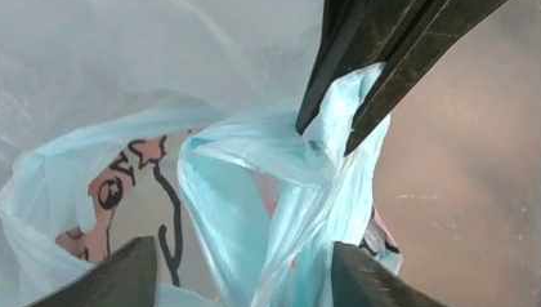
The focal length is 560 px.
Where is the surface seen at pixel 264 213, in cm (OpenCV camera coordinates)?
(-0.1, 1.4, 13.3)

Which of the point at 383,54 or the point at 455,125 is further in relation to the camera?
the point at 455,125

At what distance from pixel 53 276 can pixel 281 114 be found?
8.6 cm

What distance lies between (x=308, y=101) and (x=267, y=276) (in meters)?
0.05

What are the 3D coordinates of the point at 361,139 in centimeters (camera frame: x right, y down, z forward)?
(2.3, -0.3, 14.1)

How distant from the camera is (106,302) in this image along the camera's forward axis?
9.4 cm

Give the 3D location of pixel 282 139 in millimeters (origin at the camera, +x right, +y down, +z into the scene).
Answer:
(3, -3, 140)

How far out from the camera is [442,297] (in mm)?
564

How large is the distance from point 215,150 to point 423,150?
0.50 meters

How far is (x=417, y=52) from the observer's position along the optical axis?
5.16 inches

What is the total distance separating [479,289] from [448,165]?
137 millimetres

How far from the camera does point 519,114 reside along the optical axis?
2.348 feet

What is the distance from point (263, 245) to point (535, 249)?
0.63 meters

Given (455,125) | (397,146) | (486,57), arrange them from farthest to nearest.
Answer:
(486,57)
(455,125)
(397,146)

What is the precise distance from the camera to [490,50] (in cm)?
71.0

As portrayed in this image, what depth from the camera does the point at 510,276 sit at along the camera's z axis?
0.63 metres

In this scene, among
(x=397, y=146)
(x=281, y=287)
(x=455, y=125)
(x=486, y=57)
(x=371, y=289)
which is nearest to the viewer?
(x=371, y=289)

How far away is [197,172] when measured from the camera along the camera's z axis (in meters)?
0.13

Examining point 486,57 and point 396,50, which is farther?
point 486,57

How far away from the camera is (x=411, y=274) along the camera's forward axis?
1.799 ft

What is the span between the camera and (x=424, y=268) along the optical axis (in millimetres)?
560

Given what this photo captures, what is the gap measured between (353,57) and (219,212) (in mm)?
48
